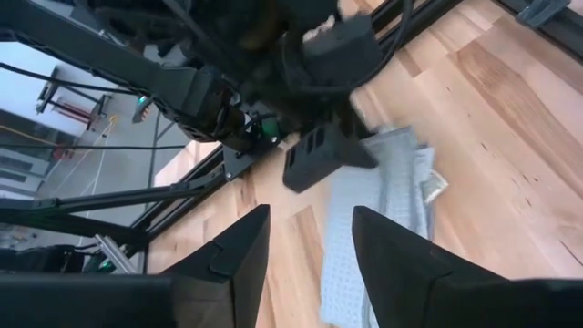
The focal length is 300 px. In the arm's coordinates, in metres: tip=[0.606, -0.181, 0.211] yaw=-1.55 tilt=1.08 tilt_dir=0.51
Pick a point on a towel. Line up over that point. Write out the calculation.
Towel: at (397, 196)
Spot straight below the gripper: (468, 287)
Error right in the image ≈ -0.039 m
Error up in the image ≈ 0.091 m
Image right, in the arm's axes = (cos(yaw), sin(yaw)) = (cos(-1.55), sin(-1.55)) = (0.021, -1.000)
Image up, in the arm's axes = (-sin(yaw), cos(yaw)) = (1.000, 0.021)
Move = error right * image right + error up * image up = -0.039 * (0.021, -1.000) + 0.091 * (1.000, 0.021) = (0.090, 0.041) m
Goal = tip + move = (0.606, -0.181) + (0.090, 0.041) = (0.696, -0.140) m
Length of the move = sqrt(0.090^2 + 0.041^2) = 0.099 m
Lined up to begin with (within 0.02 m)? 0.099 >= 0.02, so no
